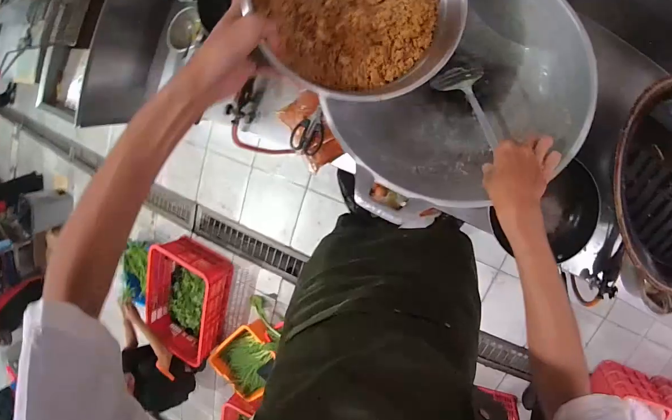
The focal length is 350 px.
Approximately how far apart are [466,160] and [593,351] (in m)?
1.527

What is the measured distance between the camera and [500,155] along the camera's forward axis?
1.350ft

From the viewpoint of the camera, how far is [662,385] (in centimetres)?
97.6

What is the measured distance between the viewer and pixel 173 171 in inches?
69.12

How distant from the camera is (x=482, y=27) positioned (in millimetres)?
532

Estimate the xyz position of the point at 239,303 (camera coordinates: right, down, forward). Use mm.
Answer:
(-556, 507, 1857)

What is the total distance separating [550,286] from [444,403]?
19.7 centimetres

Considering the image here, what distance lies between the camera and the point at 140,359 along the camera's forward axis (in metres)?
1.560

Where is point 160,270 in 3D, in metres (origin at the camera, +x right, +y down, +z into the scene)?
(-1.005, 0.305, 1.770)

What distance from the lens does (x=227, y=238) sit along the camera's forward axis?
5.891 feet

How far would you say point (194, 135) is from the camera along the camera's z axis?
1.668 meters

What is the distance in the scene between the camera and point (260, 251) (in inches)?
69.52

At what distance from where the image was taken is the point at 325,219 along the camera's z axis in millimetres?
1561

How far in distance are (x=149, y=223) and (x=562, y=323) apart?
2.188 metres

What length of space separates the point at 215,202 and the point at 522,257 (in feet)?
5.395

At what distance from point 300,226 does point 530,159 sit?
1.308 meters

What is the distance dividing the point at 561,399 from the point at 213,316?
1.754 meters

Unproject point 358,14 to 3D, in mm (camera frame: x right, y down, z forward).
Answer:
(18, -249, 393)
